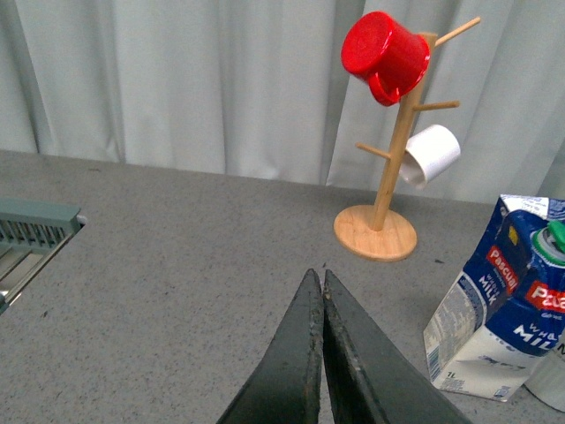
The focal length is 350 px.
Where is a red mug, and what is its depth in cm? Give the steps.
Pixel: (386, 52)
Edges: (354, 24), (415, 85)
Span in pixels = √((415 - 354)² + (85 - 24)²) = 86 px
Real span ≈ 9.4 cm
Distance = focal length × real span / span in pixels = 350 × 9.4 / 86 = 38.3 cm
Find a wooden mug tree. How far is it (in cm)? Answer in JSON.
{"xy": [382, 212], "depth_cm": 53.5}
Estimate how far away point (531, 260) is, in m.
0.251
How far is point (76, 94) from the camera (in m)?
0.633
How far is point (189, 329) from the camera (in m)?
0.400
